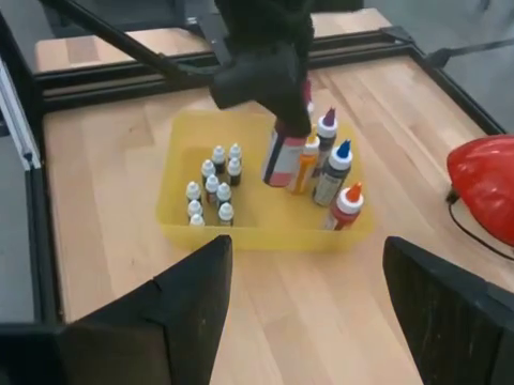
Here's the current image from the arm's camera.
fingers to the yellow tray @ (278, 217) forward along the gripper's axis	13.2 in
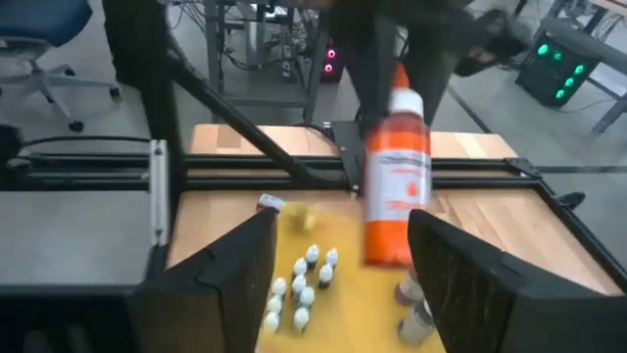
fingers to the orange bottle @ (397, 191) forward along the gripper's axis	1.9 in
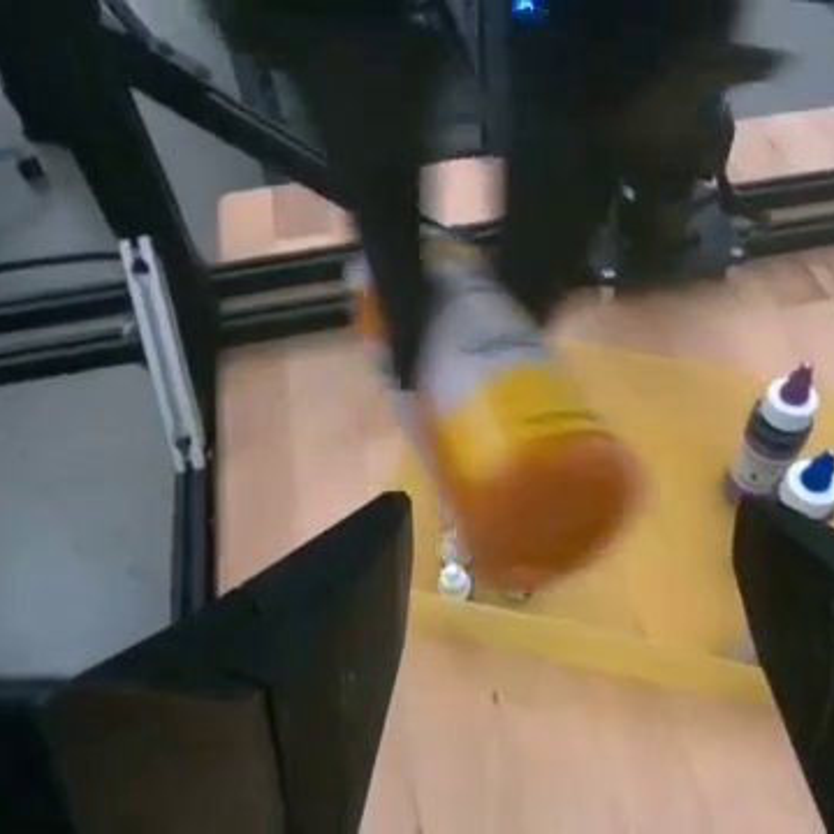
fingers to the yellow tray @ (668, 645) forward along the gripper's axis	9.9 in
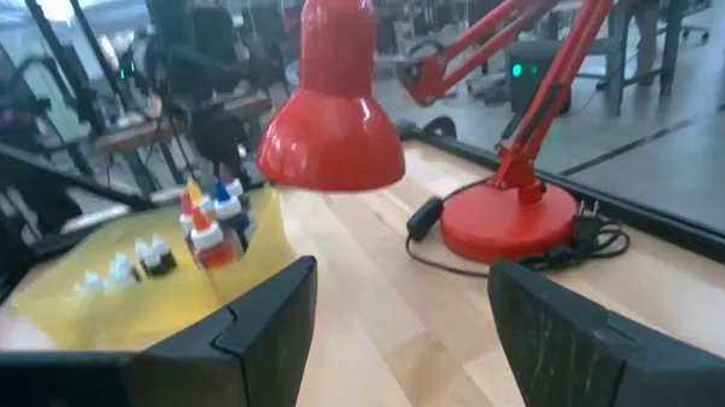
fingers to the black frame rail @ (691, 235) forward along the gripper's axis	8.5 in
